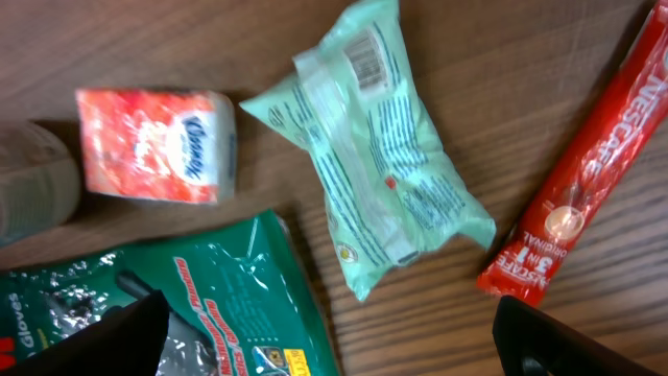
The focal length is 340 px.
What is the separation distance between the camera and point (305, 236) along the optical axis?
0.194 m

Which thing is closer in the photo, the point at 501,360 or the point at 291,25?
the point at 501,360

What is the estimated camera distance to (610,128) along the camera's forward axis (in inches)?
6.08

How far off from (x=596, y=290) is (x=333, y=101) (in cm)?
17.1

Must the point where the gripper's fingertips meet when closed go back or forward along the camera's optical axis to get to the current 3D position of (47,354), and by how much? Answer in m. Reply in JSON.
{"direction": "back", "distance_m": 0.034}

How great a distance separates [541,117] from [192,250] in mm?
192

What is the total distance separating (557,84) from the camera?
0.530 ft

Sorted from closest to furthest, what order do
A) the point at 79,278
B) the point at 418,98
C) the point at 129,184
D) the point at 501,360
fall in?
the point at 501,360, the point at 418,98, the point at 129,184, the point at 79,278

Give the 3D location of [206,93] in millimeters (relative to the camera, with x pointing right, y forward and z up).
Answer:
(-60, 162, 45)

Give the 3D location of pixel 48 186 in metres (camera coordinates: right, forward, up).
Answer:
(-0.150, 0.179, 0.000)

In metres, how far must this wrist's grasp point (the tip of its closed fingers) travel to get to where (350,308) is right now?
0.112

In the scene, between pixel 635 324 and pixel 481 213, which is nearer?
pixel 481 213

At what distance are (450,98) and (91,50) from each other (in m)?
0.198

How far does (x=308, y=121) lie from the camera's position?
0.153 meters

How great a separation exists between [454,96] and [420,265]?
0.092 m

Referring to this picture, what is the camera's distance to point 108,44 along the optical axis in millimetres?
186

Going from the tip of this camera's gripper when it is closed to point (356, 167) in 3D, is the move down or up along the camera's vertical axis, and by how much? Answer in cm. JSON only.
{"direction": "up", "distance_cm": 4.3}

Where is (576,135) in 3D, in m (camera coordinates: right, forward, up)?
(0.120, 0.164, 0.025)

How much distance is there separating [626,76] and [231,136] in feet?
0.614

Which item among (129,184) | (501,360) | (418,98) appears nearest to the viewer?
(501,360)

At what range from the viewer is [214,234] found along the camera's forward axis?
0.179m

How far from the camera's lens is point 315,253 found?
7.68 inches

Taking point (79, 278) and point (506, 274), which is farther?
point (79, 278)

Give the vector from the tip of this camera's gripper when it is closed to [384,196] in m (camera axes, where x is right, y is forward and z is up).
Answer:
(0.025, 0.060, 0.030)

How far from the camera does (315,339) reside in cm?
18.5

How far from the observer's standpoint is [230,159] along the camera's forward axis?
0.579 ft

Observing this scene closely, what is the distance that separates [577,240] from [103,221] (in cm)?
27.3
